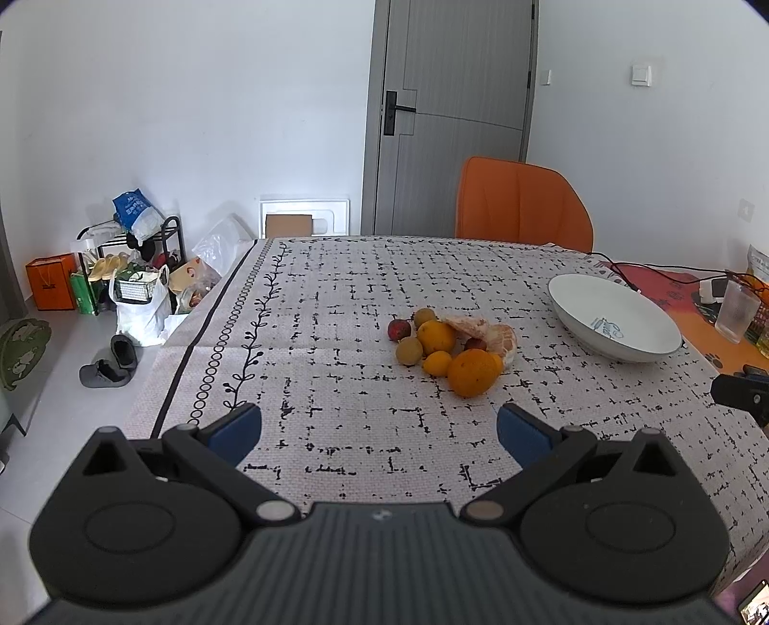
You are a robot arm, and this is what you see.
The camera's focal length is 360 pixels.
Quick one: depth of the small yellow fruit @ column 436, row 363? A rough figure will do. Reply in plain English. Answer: About 32 cm from the camera.
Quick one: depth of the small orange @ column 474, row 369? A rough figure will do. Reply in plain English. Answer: About 29 cm from the camera.
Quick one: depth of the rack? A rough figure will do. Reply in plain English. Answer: About 163 cm from the camera.
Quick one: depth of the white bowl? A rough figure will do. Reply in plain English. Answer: About 44 cm from the camera.
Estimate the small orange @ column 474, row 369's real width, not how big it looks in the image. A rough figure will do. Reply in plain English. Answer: 4 cm
